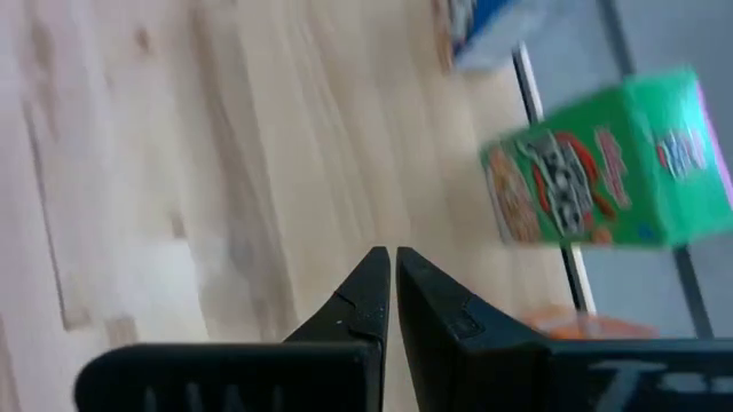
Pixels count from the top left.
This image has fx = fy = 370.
> does the camera sit more than 20 in from point 458,244
Write 1 for yes and 0 for no.
0
> Does point 332,24 appear deeper in the image than point 672,303? Write 1 for yes and 0 for no.
0
> Find the distance between point 251,115 and point 458,244.
About 7.2 in.
> From the camera, how far is point 551,96?
About 51.9 in.
> Range to point 669,119?
About 5.9 in.
> Point 251,115 vs point 653,50, which is nearer the lens?
Point 251,115.
